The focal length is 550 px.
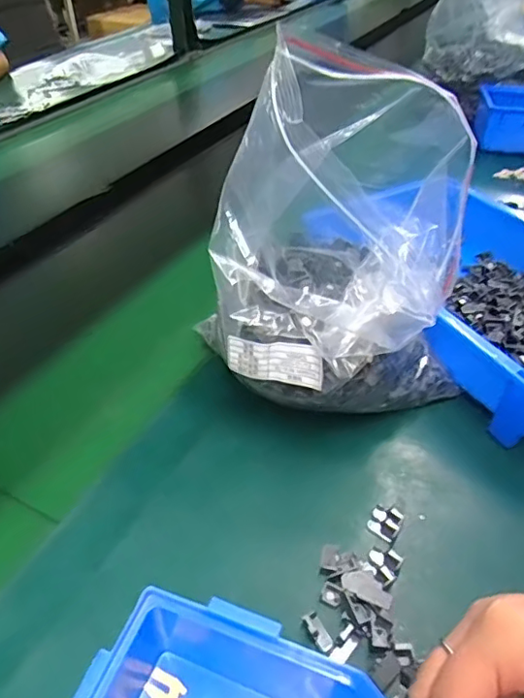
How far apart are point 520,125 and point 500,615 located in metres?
0.83

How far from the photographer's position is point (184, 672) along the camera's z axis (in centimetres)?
31.0

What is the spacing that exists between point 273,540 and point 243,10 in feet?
6.33

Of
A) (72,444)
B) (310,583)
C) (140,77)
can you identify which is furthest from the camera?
(140,77)

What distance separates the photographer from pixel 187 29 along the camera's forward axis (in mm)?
1333

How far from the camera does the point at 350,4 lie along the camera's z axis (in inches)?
78.86

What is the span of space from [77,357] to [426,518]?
400 mm

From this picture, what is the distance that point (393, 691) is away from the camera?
0.994ft

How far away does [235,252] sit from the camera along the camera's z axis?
14.74 inches

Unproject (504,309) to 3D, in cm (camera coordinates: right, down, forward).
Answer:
(23.8, -3.9, 53.8)

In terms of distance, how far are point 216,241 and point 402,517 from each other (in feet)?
0.77

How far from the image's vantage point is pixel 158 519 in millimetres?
381

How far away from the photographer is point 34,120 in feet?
3.48

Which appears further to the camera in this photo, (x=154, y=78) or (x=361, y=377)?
(x=154, y=78)

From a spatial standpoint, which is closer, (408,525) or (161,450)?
(408,525)

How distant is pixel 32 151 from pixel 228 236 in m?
0.87

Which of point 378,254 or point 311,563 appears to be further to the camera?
point 378,254

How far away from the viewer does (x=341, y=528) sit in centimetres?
38.0

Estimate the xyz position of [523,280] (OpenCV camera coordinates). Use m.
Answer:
(0.278, -0.073, 0.581)

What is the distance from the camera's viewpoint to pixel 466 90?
0.92 meters

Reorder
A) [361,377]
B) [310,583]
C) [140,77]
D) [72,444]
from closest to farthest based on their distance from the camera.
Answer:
[310,583]
[361,377]
[72,444]
[140,77]

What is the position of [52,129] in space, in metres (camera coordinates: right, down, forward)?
(-0.424, -0.446, 1.109)

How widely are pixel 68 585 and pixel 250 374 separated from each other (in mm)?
182
